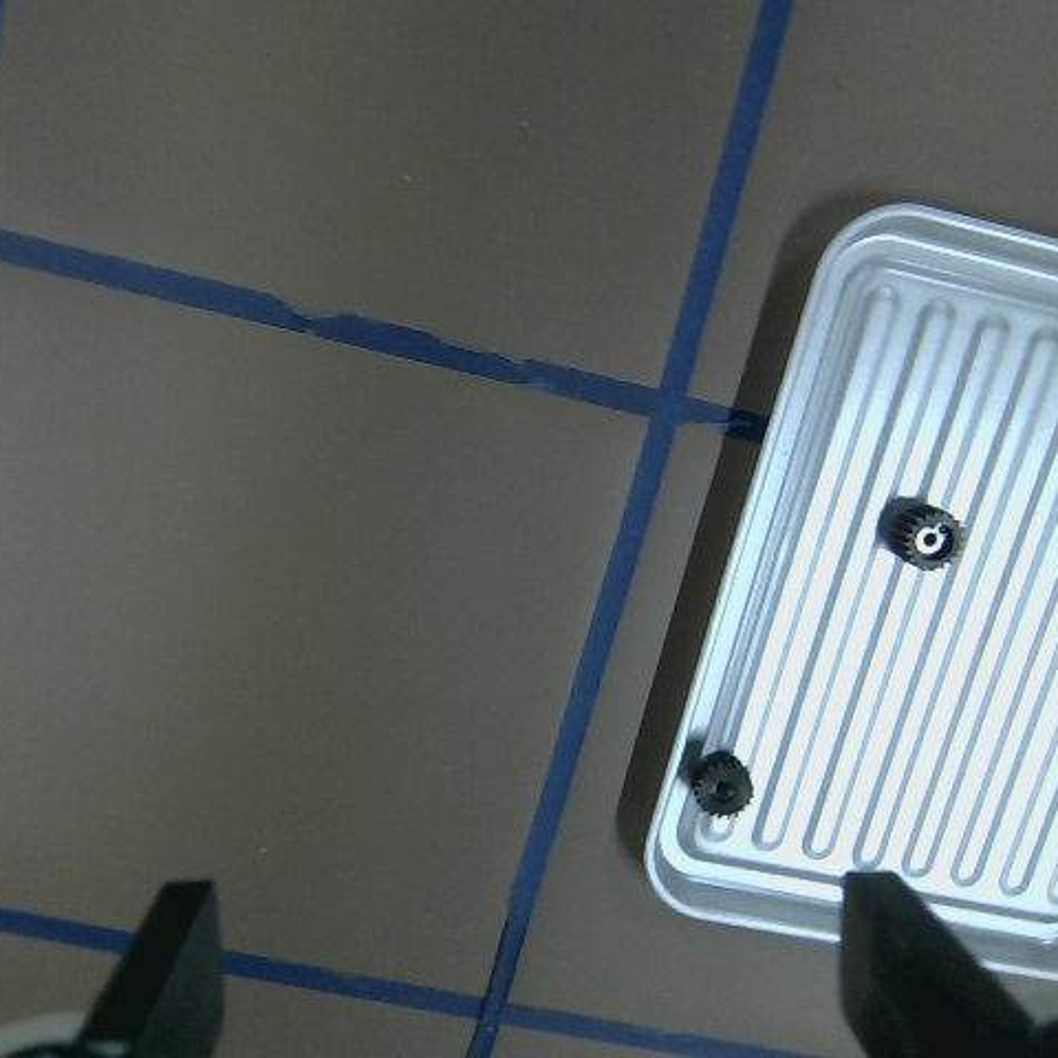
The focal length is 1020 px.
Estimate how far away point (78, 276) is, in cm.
32.9
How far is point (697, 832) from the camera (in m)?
0.38
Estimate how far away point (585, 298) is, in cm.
33.6
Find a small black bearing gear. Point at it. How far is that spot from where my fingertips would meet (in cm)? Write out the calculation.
Where the fingertips would meet: at (525, 905), depth ~ 16.0 cm
Small black bearing gear: at (719, 781), depth ~ 36.2 cm
Ahead = object depth - fingertip depth = 36.2 - 16.0 = 20.2 cm
Right of the fingertips ~ 8.3 cm
Down from the fingertips ~ 3.2 cm
Distance = sqrt(ahead**2 + right**2 + down**2) = sqrt(20.2**2 + 8.3**2 + 3.2**2) = 22.1 cm
